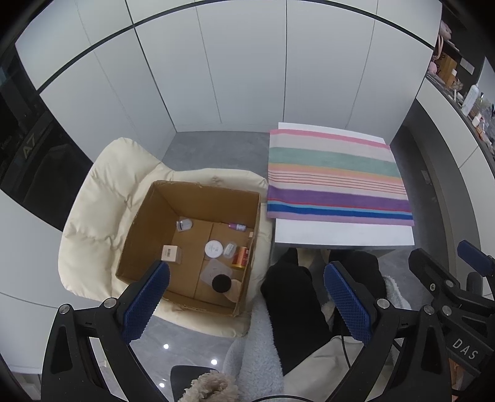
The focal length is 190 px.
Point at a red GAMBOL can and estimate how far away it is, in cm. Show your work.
Position in the image: (241, 256)
Opposite edges: (238, 268), (244, 246)
Apparent size = √((244 - 238)² + (268 - 246)²) = 23 px
True size ≈ 6.4 cm
Depth = focal length × true size / apparent size = 190 × 6.4 / 23 = 52.9 cm
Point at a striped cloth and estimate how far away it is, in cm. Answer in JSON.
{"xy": [322, 176], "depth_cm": 64.2}
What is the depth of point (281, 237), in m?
0.56
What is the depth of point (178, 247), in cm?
56.0
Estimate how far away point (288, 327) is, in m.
0.34
